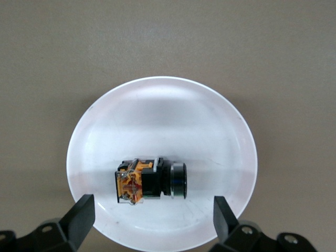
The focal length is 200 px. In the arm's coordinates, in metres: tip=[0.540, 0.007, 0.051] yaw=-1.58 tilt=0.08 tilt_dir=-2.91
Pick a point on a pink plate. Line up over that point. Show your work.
Pink plate: pixel (157, 105)
Spot straight below the gripper: (156, 185)
Offset right in the picture ≈ 0.002 m
Offset up in the picture ≈ 0.072 m
Picture right, in the arm's axes = (cos(yaw), sin(yaw)) = (cos(-1.58), sin(-1.58)) = (-0.009, -1.000)
Picture up, in the arm's axes = (-sin(yaw), cos(yaw)) = (1.000, -0.009)
Move = offset right × picture right + offset up × picture up = 0.002 × (-0.009, -1.000) + 0.072 × (1.000, -0.009) = (0.072, -0.003) m
Goal = tip + move = (0.540, 0.007) + (0.072, -0.003) = (0.612, 0.004) m
Distance to move = √(0.072² + (-0.003)²) = 0.072 m
Lined up already (within 0.02 m)? 0.072 ≥ 0.02, so no
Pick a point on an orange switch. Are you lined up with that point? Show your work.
Orange switch: pixel (150, 180)
Spot straight below the gripper: (156, 185)
Offset right in the picture ≈ -0.006 m
Offset up in the picture ≈ 0.006 m
Picture right, in the arm's axes = (cos(yaw), sin(yaw)) = (cos(-1.58), sin(-1.58)) = (-0.009, -1.000)
Picture up, in the arm's axes = (-sin(yaw), cos(yaw)) = (1.000, -0.009)
Move = offset right × picture right + offset up × picture up = -0.006 × (-0.009, -1.000) + 0.006 × (1.000, -0.009) = (0.006, 0.006) m
Goal = tip + move = (0.540, 0.007) + (0.006, 0.006) = (0.546, 0.013) m
Distance to move = √(0.006² + 0.006²) = 0.008 m
Lined up (within 0.02 m)? 0.008 < 0.02, so yes
